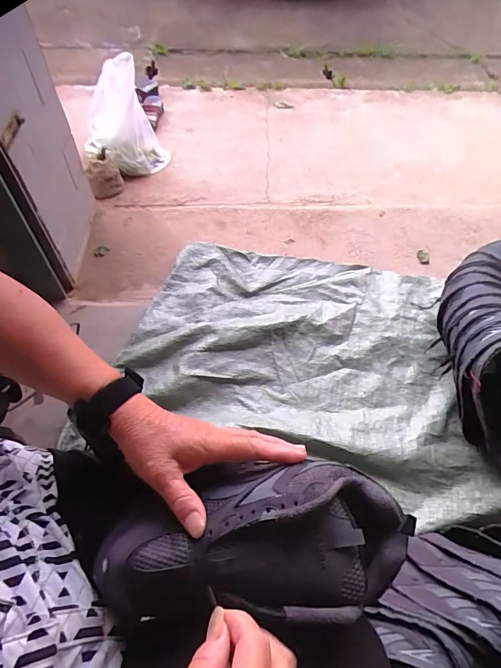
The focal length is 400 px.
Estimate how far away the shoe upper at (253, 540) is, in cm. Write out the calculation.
Edge pixels: (99, 548), (407, 548)
Physical size ≈ 25.0 cm
Size in the image = 407 − 99 = 308 px
Depth = focal length × physical size ÷ size in the image = 400 × 25.0 ÷ 308 = 32.5 cm
